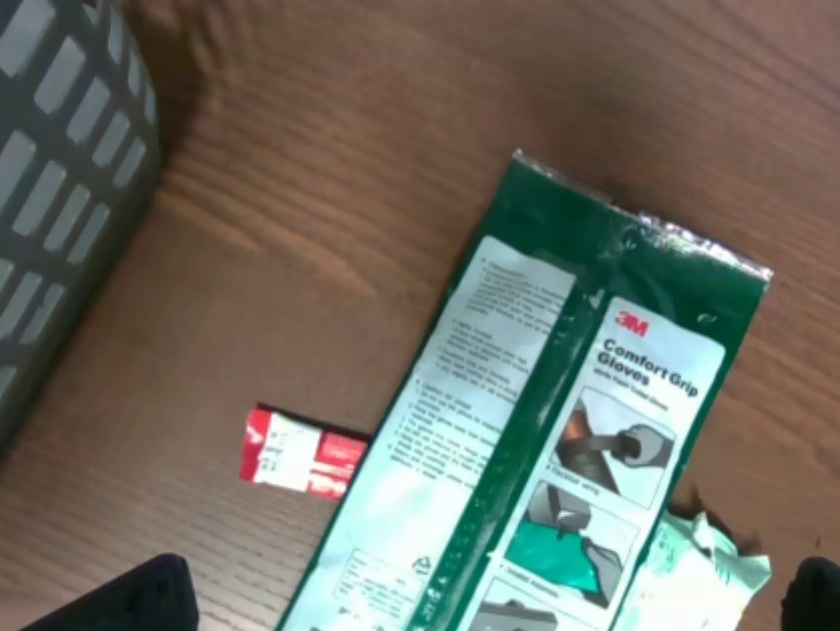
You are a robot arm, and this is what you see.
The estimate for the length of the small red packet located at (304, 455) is 2 inches.
